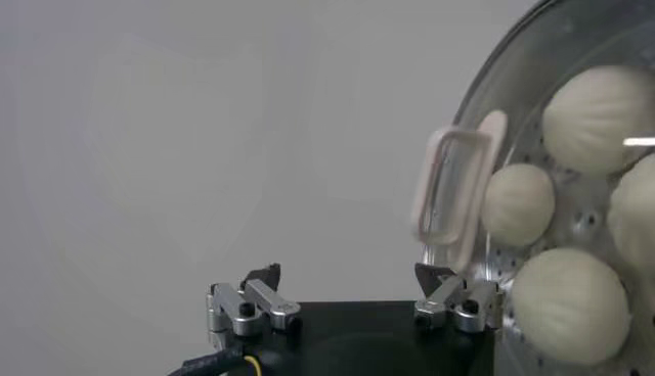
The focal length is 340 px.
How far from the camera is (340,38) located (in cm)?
55.7

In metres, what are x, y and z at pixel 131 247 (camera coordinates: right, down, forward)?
(-0.342, 0.097, 0.573)

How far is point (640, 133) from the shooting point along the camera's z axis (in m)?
0.208

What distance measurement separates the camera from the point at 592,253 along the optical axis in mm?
248

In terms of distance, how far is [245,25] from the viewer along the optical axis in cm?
54.9

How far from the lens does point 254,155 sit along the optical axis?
0.569 meters

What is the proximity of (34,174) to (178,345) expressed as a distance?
37.9 cm

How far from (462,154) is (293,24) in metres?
0.367

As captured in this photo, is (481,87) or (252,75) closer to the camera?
(481,87)

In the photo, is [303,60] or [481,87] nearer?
[481,87]

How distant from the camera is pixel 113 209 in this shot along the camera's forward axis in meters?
0.567

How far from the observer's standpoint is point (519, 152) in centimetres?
32.8

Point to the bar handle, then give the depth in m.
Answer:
(457,178), 0.361 m

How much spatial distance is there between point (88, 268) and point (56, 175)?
0.165 m

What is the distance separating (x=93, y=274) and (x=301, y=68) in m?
0.500

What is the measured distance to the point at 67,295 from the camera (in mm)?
575

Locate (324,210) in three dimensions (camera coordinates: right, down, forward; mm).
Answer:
(-10, 34, 581)
